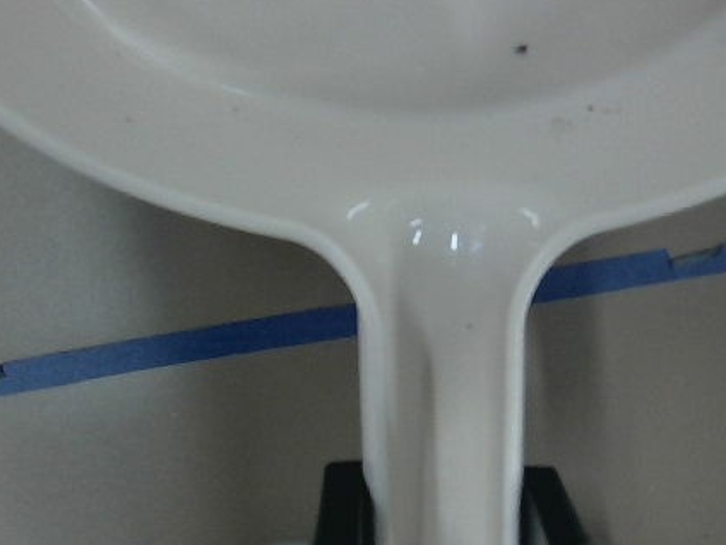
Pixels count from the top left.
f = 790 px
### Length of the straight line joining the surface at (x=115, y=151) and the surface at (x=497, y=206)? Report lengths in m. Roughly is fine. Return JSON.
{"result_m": 0.08}

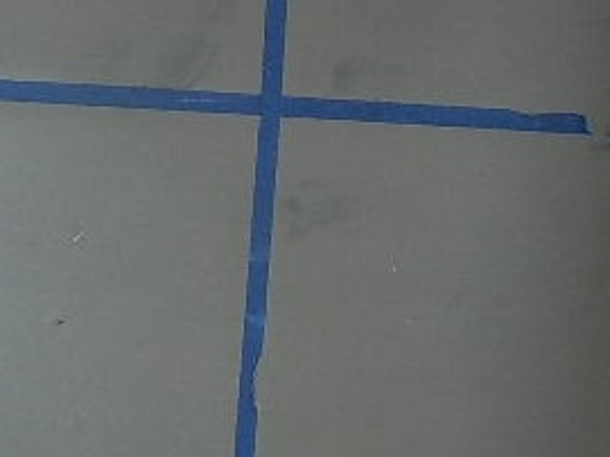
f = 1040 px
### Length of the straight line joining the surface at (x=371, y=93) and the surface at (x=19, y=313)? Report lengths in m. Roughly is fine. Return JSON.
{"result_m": 0.20}

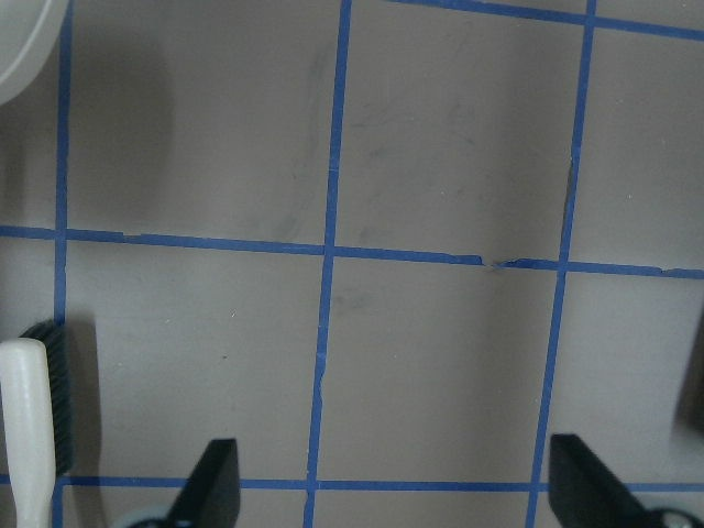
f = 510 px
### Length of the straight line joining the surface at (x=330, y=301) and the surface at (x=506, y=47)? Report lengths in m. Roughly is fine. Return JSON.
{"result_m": 0.30}

